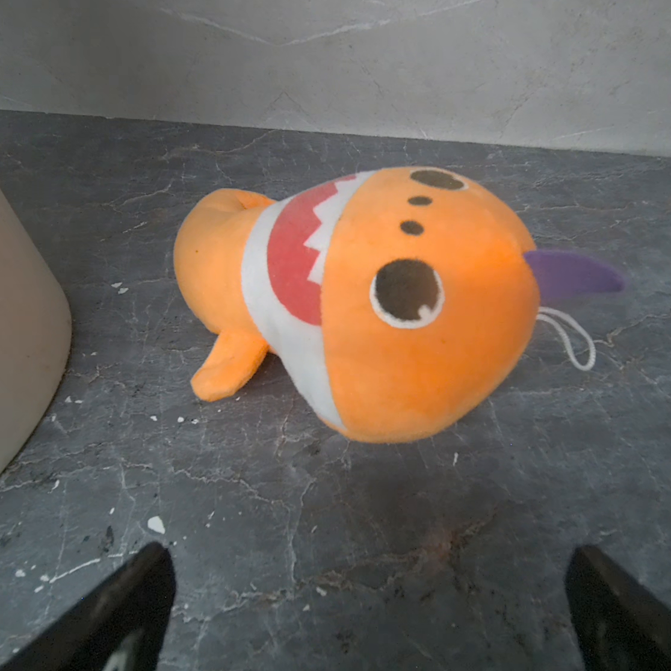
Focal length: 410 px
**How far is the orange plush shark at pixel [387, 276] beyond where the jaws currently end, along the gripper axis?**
6.7 centimeters

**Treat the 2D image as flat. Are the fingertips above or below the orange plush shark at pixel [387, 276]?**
below

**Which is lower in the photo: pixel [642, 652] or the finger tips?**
pixel [642, 652]

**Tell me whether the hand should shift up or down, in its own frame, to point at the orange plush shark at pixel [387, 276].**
up

